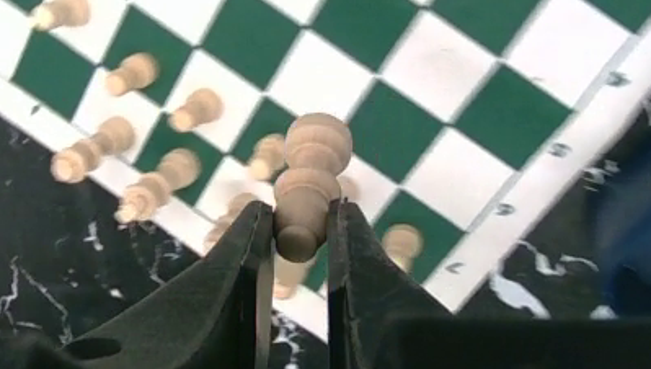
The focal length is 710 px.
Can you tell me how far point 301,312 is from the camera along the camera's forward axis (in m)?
0.362

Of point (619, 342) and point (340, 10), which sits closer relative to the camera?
point (619, 342)

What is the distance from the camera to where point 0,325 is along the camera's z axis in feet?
1.391

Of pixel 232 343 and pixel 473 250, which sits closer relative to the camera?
pixel 232 343

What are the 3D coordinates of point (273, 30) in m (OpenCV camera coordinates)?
(-0.023, -0.067, 0.303)

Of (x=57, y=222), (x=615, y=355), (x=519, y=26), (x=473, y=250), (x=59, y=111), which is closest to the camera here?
(x=615, y=355)

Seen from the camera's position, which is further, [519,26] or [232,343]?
[519,26]

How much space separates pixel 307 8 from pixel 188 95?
0.073m

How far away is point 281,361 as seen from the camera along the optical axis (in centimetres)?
38.1

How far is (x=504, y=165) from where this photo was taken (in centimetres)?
30.2

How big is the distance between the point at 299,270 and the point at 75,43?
15.1cm

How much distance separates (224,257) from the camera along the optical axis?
0.112 m

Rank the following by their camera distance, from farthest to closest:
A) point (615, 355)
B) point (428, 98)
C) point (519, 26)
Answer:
point (428, 98) → point (519, 26) → point (615, 355)

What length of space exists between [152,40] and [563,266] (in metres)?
0.211

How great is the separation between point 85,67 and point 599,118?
0.233 m

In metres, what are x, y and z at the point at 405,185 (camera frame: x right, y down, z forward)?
(0.036, 0.000, 0.318)

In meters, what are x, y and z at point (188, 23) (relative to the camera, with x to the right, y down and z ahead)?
(-0.061, -0.072, 0.312)

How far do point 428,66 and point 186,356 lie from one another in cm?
23.8

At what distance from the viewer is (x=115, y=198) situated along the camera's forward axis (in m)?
0.364

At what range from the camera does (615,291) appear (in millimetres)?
262

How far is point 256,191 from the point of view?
33.9 centimetres

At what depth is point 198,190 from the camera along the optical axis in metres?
0.348

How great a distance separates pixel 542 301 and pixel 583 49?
0.118 metres
